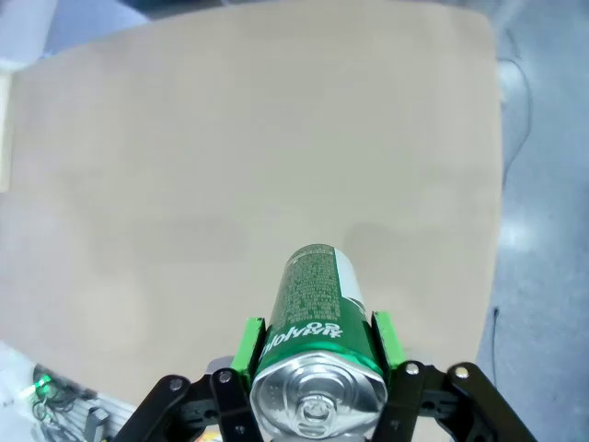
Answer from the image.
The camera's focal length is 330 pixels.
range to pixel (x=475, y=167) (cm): 33.4
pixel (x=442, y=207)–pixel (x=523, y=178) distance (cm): 108.8
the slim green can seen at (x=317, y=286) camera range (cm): 15.3
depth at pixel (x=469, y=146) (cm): 33.2
